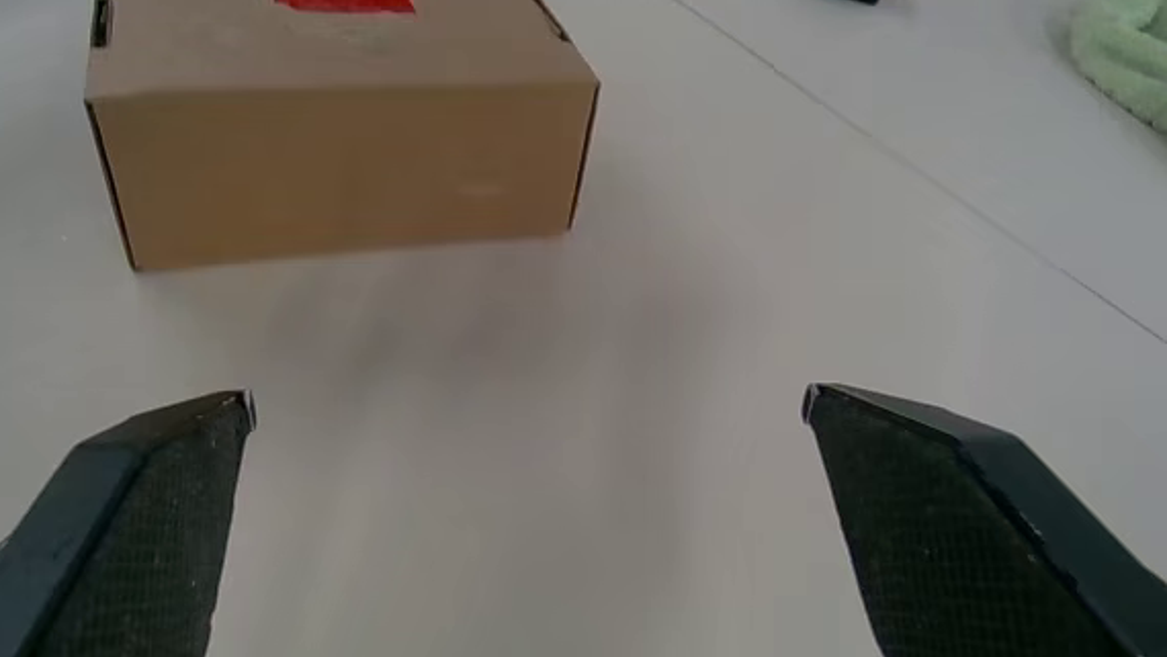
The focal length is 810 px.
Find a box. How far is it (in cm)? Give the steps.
Pixel: (338, 99)
Edge pixels: (87, 110), (594, 110)
Span in pixels = 594 − 87 = 507 px
Physical span ≈ 14.9 cm
Depth = focal length × physical span / span in pixels = 810 × 14.9 / 507 = 23.8 cm
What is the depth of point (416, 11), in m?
0.272
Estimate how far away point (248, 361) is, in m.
0.243
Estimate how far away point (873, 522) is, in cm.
8.7
